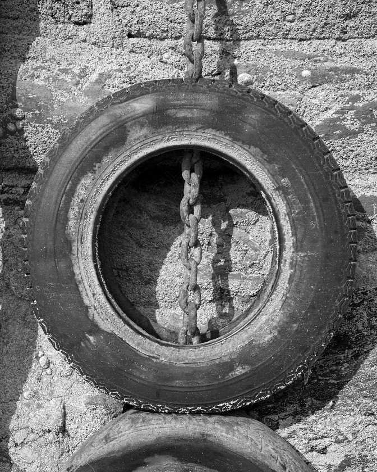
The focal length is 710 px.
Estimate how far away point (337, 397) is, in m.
1.801
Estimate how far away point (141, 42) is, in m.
1.736
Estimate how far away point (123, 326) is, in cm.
160.6
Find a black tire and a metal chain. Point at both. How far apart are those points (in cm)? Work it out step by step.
Black tire: at (284, 295), depth ≈ 157.2 cm
Metal chain: at (191, 245), depth ≈ 163.6 cm
Difference in the image plane ≈ 23.4 cm
Depth difference = 163.6 − 157.2 = 6.4 cm
Total distance = √(difference in the image plane² + depth difference²) = √(23.4² + 6.4²) = 24.3 cm
